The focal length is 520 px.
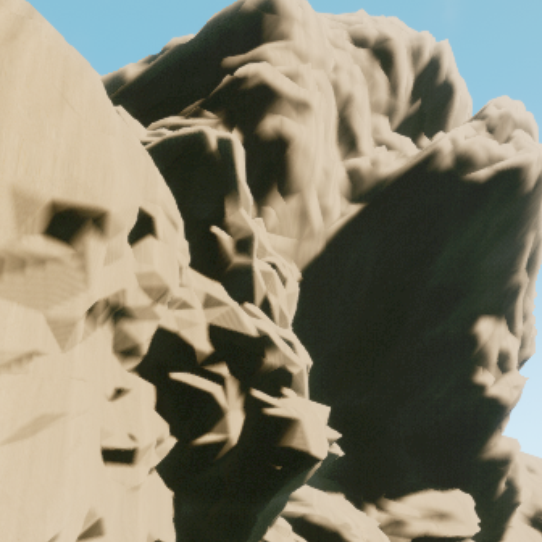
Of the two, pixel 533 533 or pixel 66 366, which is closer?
pixel 66 366

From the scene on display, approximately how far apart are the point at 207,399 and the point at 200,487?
99.0 inches

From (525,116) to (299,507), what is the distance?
25861mm

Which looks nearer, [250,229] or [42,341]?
[42,341]

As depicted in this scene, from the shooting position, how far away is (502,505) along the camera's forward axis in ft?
113

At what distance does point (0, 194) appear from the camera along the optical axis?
5684mm

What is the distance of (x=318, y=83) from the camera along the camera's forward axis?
26946 mm

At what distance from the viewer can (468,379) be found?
31747 mm

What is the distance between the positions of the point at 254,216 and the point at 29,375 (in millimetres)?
15667

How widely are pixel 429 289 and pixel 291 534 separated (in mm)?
16170

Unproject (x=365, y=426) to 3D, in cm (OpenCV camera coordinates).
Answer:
(526, 896, 2970)

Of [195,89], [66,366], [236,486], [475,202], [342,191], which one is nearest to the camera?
[66,366]

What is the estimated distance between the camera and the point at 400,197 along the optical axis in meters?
28.5

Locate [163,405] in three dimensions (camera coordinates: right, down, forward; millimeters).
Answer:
(-2615, 3289, 12047)

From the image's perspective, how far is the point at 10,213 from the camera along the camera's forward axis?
5880 millimetres

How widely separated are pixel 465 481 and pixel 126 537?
1109 inches

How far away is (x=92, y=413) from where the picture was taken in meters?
8.90

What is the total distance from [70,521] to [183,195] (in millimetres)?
10276

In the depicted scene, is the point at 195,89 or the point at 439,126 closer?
the point at 195,89

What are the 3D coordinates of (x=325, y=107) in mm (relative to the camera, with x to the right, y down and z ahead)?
(2228, -7352, 26529)

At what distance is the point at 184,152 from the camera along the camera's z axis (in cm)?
1473

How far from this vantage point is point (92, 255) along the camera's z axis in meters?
8.17

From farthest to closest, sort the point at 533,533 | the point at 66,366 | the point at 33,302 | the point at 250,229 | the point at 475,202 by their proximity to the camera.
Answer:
1. the point at 533,533
2. the point at 475,202
3. the point at 250,229
4. the point at 66,366
5. the point at 33,302
